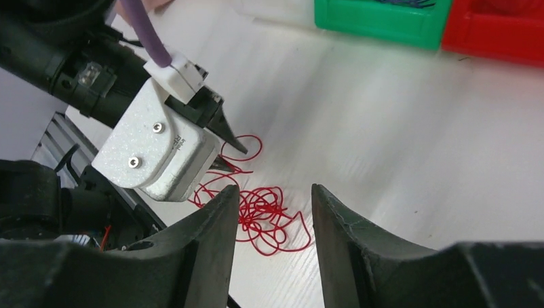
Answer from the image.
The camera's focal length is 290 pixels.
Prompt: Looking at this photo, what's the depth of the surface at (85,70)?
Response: 18.5cm

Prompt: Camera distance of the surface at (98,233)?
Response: 40.7cm

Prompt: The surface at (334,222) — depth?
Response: 9.2cm

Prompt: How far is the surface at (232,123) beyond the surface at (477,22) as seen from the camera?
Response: 15.4cm

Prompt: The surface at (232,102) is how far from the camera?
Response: 36.7cm

